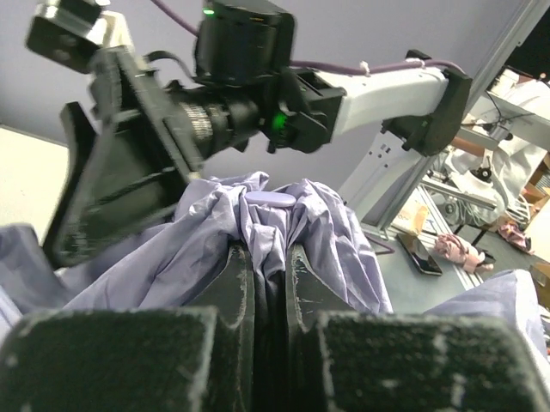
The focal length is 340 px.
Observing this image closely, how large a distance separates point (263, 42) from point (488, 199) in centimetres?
142.5

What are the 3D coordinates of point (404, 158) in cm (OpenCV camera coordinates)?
(18.2, -6.7, 48.5)

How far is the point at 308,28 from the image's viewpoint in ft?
2.213

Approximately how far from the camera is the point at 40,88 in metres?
0.771

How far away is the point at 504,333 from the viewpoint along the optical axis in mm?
34

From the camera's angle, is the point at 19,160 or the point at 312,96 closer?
the point at 312,96

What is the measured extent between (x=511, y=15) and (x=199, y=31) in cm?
70.8

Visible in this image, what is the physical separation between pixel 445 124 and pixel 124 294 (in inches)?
17.85

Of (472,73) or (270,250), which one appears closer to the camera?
(270,250)

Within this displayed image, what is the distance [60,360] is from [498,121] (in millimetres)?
1104

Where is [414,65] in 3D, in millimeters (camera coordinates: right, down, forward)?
(164, -168, 403)

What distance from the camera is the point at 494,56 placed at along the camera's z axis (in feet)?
2.261

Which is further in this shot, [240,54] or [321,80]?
[321,80]

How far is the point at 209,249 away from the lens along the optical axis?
0.403 feet

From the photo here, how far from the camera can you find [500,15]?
66.2cm

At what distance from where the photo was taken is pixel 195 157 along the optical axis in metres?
0.216

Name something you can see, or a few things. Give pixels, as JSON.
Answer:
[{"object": "cloth", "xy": [344, 232]}]

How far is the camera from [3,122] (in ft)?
2.683
